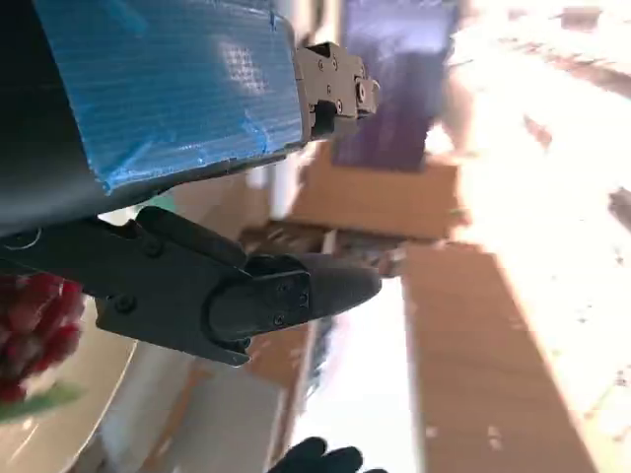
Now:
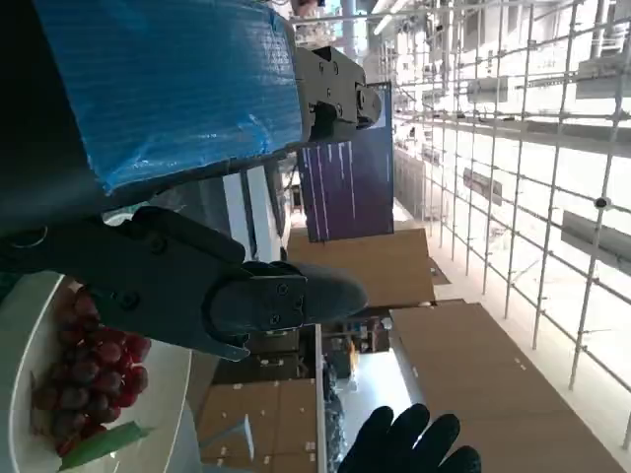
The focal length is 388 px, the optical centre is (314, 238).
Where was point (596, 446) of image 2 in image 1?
[563, 413]
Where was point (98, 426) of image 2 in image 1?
[14, 388]
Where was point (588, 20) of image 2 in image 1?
out of view
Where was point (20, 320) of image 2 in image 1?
out of view
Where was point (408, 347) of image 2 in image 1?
[411, 283]
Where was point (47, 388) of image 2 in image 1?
out of view
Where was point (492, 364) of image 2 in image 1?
[489, 317]
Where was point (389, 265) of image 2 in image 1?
[414, 197]
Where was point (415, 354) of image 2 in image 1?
[416, 291]
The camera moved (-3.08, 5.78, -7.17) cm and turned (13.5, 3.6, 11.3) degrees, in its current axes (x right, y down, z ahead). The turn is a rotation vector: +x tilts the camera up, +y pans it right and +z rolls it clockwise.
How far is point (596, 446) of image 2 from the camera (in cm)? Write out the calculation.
Match in image 1: (563, 413)
Lens distortion: small
With the camera's turn undone = (563, 413) rotated by (-13.5, -3.6, -11.3) degrees = (600, 468)
Parallax in y = 468 − 446 = 22 px
Pixels from centre = 468 − 238 = 230 px
Depth = (focal length × move down − pixels from centre × move ahead) / parallax = (388 × 5.78 − 230 × (-7.17)) / 22 = (2242.64 − (-1649.1)) / 22 = 3891.74 / 22 = 176.9 cm
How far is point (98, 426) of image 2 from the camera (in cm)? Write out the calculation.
Match in image 1: (14, 388)
Lens distortion: small
With the camera's turn undone = (14, 388) rotated by (-13.5, -3.6, -11.3) degrees = (-27, 594)
Parallax in y = 594 − 426 = 168 px
Pixels from centre = 594 − 238 = 356 px
Depth = (focal length × move down − pixels from centre × move ahead) / parallax = (388 × 5.78 − 356 × (-7.17)) / 168 = (2242.64 − (-2552.52)) / 168 = 4795.16 / 168 = 28.5 cm
